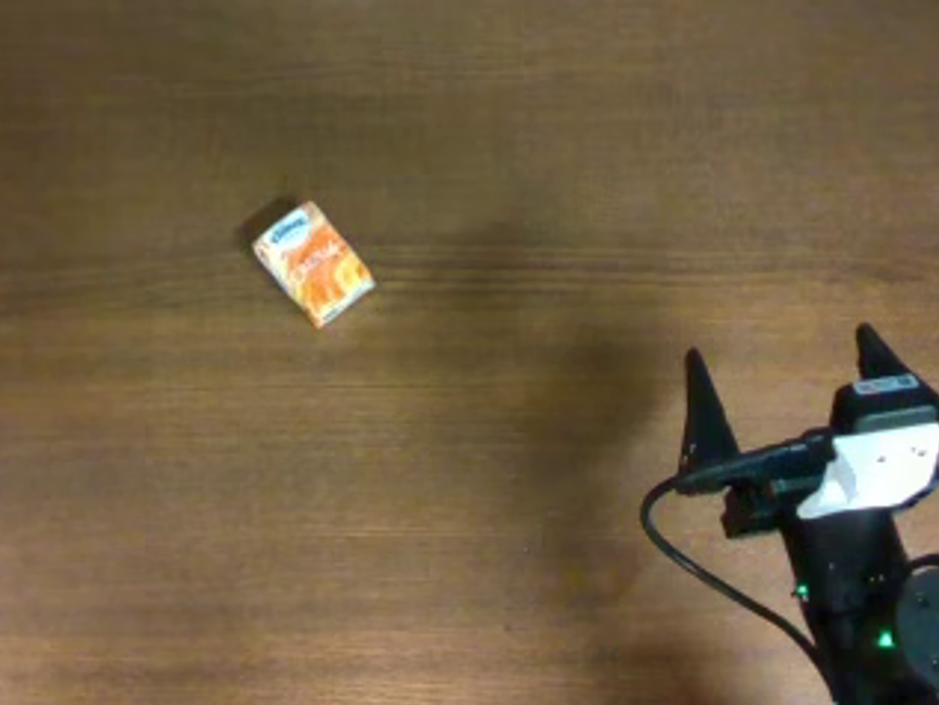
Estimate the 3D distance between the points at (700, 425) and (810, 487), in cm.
6.2
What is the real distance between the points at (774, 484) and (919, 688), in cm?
12.3
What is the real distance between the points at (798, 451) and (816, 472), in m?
0.013
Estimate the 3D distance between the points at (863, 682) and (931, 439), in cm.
14.1
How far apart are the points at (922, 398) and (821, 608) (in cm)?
12.5
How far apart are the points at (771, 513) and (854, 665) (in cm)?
8.5
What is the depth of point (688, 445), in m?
0.758
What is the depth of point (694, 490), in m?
0.728
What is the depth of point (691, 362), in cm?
76.1
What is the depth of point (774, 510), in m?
0.711
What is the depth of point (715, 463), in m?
0.702
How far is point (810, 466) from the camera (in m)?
0.700
